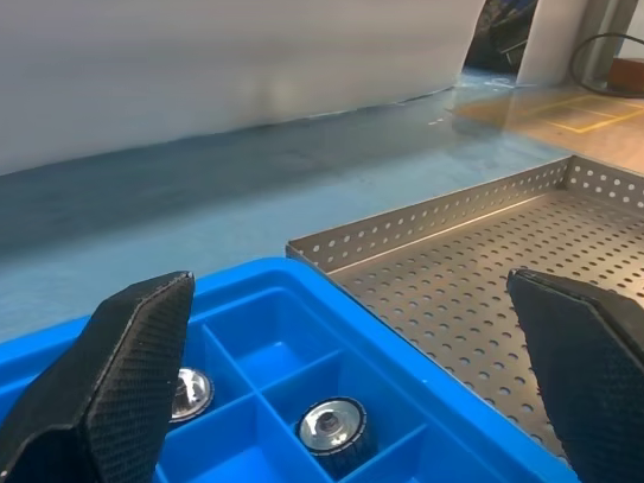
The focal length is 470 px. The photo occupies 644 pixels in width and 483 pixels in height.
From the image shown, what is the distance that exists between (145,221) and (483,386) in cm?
32.1

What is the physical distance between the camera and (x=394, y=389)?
20.7 cm

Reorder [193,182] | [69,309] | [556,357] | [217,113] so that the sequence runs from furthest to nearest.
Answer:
[217,113] > [193,182] > [69,309] > [556,357]

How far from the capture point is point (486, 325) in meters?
0.330

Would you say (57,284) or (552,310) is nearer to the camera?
(552,310)

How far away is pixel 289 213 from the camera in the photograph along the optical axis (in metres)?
0.464

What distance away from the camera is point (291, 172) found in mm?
552

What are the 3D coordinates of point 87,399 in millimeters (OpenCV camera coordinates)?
(-31, 21, 59)

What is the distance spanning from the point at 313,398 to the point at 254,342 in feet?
0.177

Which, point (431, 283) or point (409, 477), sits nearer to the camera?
point (409, 477)

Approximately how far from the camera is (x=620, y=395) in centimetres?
7.0

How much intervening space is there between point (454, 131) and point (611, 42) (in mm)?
632

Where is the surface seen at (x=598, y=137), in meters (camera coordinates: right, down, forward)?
(0.441, -0.167, 0.760)

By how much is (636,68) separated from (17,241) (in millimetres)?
1208

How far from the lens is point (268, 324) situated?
0.877 ft

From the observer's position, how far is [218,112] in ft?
2.053

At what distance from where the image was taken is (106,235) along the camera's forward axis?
40.4 cm

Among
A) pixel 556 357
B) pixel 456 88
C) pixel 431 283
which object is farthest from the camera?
pixel 456 88

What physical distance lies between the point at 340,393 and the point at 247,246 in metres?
0.196

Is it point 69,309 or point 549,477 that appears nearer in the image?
point 549,477

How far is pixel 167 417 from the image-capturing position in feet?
0.277

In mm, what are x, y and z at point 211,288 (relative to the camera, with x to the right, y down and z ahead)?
(-60, 26, 249)

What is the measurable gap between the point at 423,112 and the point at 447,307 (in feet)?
1.848
